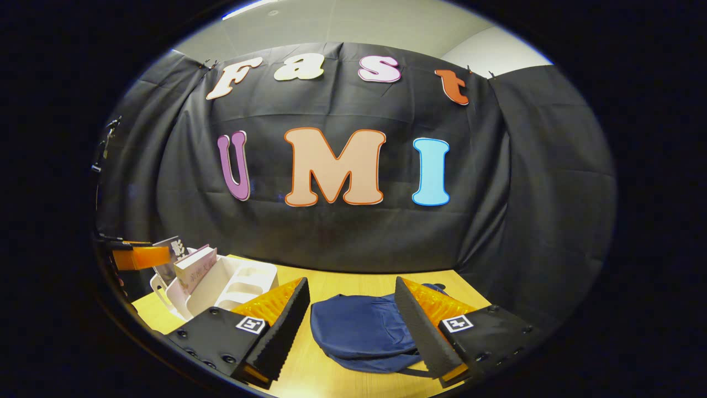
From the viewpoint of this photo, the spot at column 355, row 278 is 655 millimetres away.
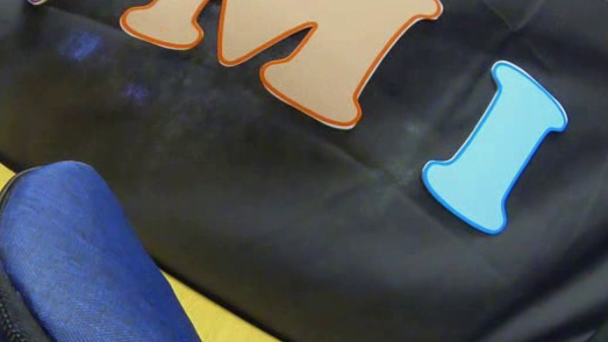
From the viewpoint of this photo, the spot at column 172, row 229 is 528 millimetres away.
